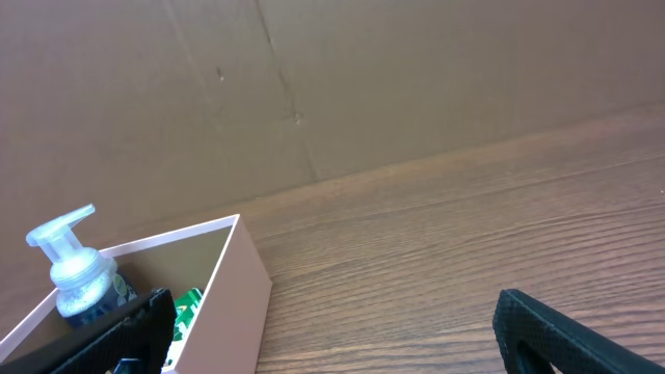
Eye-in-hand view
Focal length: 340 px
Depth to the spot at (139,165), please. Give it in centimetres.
64.7 cm
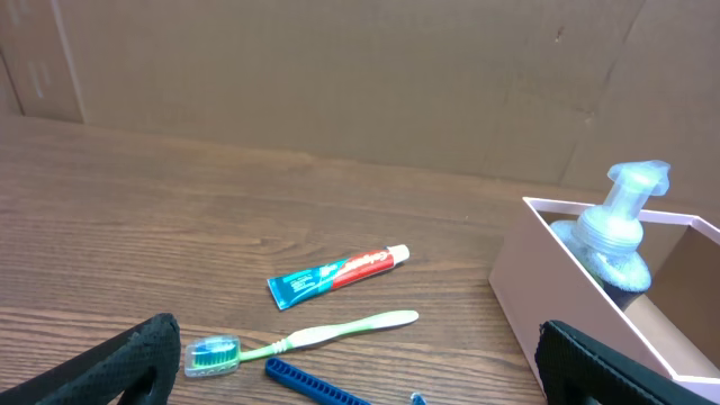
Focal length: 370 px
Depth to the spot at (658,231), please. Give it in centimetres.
36.2 cm
